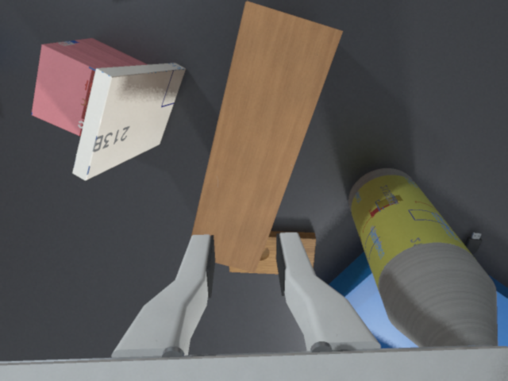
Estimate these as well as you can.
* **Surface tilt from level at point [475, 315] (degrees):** 64°
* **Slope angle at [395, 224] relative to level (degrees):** 90°
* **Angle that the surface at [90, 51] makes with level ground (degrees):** 90°
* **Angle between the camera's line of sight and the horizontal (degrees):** 62°
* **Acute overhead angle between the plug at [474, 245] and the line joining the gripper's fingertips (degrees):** 87°
